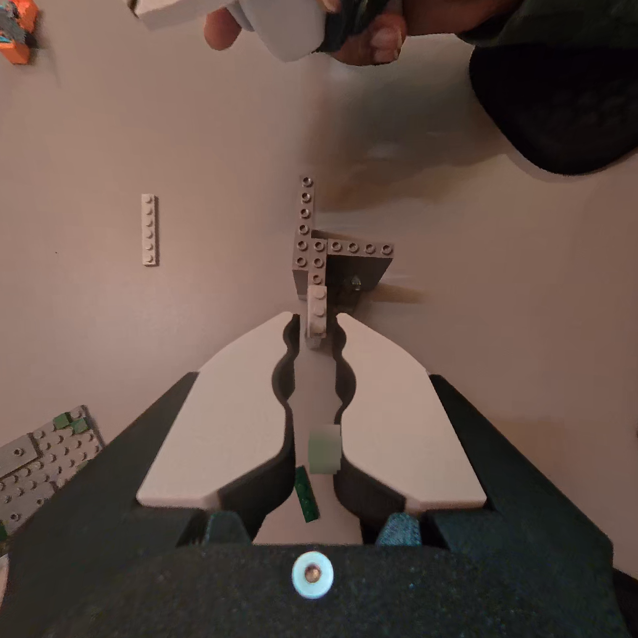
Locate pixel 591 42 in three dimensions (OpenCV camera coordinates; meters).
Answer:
(0.161, -0.160, 0.213)

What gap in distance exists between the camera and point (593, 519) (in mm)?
199

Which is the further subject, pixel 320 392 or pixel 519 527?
pixel 320 392

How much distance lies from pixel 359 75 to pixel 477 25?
0.260 feet

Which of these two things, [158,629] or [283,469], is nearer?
[158,629]

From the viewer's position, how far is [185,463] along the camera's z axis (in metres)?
0.07

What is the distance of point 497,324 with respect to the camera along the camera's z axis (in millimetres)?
222

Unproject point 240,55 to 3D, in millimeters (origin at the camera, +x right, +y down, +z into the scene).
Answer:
(-56, -183, 254)

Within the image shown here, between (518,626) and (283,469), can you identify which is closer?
(518,626)

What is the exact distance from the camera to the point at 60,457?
0.20m

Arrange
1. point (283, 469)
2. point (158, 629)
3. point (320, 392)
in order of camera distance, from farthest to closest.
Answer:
point (320, 392) > point (283, 469) > point (158, 629)

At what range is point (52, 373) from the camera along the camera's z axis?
0.21 meters

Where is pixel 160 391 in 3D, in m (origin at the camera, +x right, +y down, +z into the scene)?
(-0.100, 0.048, 0.210)

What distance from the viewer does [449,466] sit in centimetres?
6.7

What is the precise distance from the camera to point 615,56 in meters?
0.23

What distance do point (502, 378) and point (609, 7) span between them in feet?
0.68

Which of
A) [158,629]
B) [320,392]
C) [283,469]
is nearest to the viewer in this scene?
[158,629]

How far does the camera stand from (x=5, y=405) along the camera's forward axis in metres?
0.21

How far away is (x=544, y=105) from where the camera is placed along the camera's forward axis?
231 mm

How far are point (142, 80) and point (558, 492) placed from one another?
1.051ft

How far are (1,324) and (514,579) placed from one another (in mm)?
288

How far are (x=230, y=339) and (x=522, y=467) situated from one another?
7.07 inches
